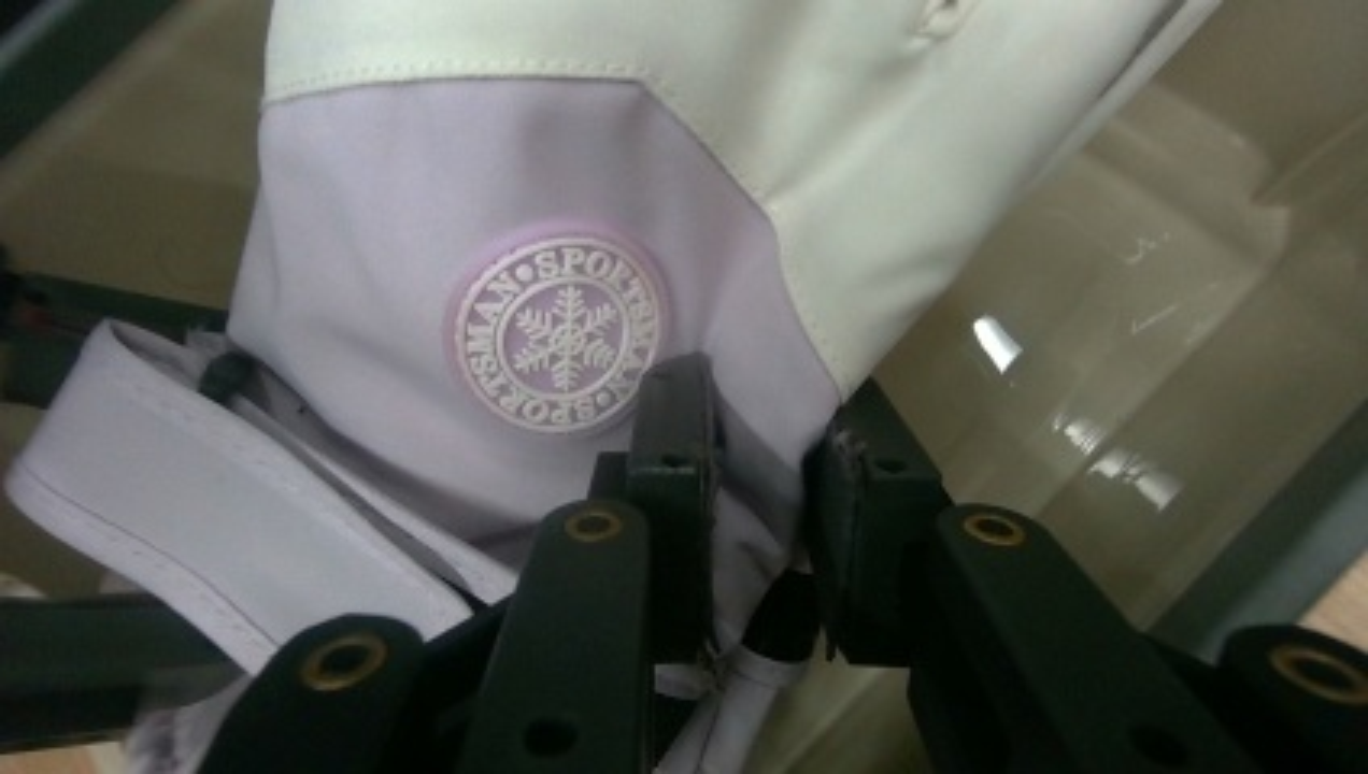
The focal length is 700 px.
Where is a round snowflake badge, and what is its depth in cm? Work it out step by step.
Position in the image: (556, 330)
Endpoints: (512, 421), (603, 239)
Span in pixels = √((603 − 512)² + (421 − 239)²) = 203 px
True span ≈ 2.5 cm
Distance = focal length × true span / span in pixels = 700 × 2.5 / 203 = 8.6 cm
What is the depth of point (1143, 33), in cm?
7.6
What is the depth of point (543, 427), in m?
0.086
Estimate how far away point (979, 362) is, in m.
0.161
